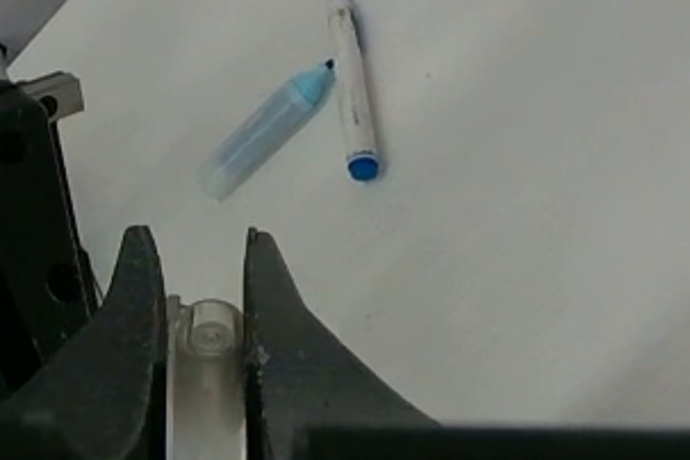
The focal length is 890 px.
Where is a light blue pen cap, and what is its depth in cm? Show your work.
Position in the image: (299, 99)
Endpoints: (205, 191), (331, 66)
Span in the image = sqrt((331 - 205)^2 + (191 - 66)^2) = 177 px
True span: about 10.1 cm
Depth = focal length * true span / span in the image = 890 * 10.1 / 177 = 50.8 cm
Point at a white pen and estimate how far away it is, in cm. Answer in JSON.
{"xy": [363, 160], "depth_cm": 44.0}
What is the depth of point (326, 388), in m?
0.084
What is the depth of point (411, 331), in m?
0.392
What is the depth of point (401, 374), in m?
0.385
